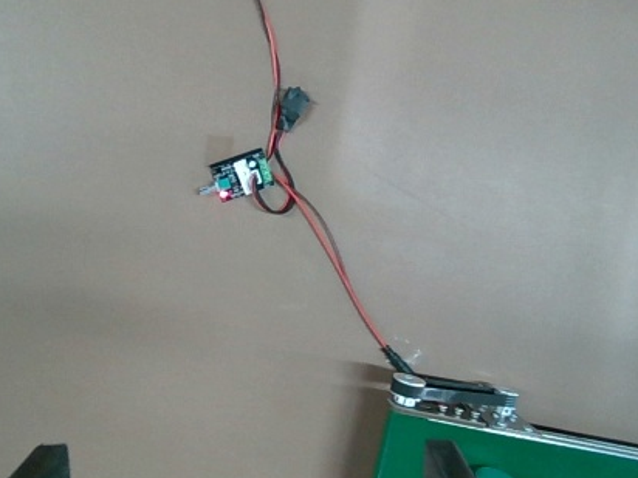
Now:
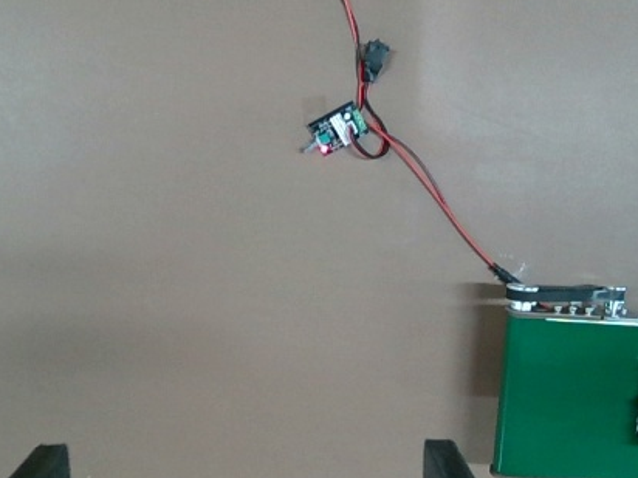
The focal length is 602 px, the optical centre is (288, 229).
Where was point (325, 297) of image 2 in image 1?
[200, 356]
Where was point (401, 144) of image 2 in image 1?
[308, 203]
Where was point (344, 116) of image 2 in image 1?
[249, 163]
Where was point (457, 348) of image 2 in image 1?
[335, 431]
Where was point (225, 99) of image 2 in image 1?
[122, 122]
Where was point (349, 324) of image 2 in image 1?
[221, 388]
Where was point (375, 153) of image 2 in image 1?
[277, 209]
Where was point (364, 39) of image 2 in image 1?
[285, 84]
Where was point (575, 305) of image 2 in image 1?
[461, 407]
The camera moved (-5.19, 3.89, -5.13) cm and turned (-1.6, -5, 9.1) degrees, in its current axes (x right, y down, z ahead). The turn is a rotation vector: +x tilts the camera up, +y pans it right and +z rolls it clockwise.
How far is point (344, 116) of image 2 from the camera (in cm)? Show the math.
Same point in image 1: (249, 163)
Lens distortion: small
Without the rotation = (249, 163) rotated by (1.6, 5, -9.1) degrees = (290, 149)
Shift in x = 290 - 344 = -54 px
Pixels from centre = 290 - 288 = 2 px
Depth = (focal length * move right - pixels from centre * move ahead) / shift = (602 * (-5.19) - 2 * (-5.13)) / (-54) = (-3124.38 - (-10.26)) / (-54) = -3114.12 / (-54) = 57.7 cm
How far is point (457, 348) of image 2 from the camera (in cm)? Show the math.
Same point in image 1: (335, 431)
Lens distortion: small
Without the rotation = (335, 431) rotated by (1.6, 5, -9.1) degrees = (418, 401)
Shift in y = 401 - 348 = 53 px
Pixels from centre = 401 - 229 = 172 px
Depth = (focal length * move down - pixels from centre * move ahead) / shift = (602 * 3.89 - 172 * (-5.13)) / 53 = (2341.78 - (-882.36)) / 53 = 3224.14 / 53 = 60.8 cm
